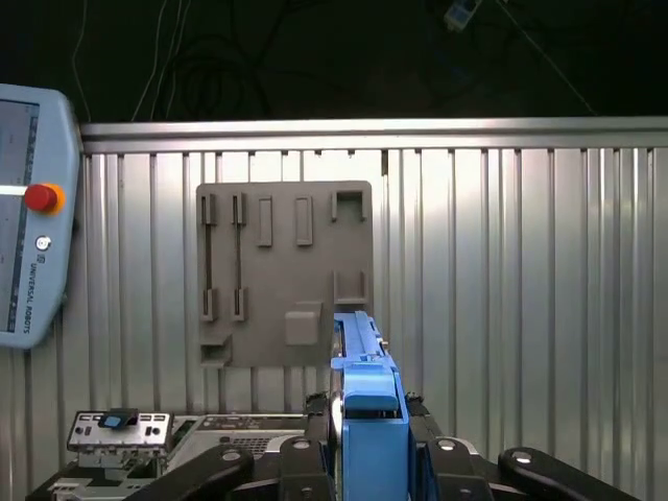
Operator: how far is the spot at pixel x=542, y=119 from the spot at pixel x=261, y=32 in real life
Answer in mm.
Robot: roughly 1099 mm
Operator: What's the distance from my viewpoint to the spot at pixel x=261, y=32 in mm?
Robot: 1312 mm.
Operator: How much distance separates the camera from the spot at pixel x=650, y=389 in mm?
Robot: 494 mm, roughly.
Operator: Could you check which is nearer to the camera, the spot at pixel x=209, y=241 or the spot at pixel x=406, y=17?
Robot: That's the spot at pixel x=209, y=241.
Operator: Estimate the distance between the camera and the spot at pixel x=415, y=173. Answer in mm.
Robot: That's 497 mm.
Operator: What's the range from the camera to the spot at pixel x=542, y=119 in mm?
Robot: Depth: 491 mm.
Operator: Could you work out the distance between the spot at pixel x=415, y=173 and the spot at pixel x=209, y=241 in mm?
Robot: That's roughly 258 mm.
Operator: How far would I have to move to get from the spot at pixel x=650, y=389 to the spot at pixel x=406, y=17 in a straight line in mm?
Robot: approx 1232 mm
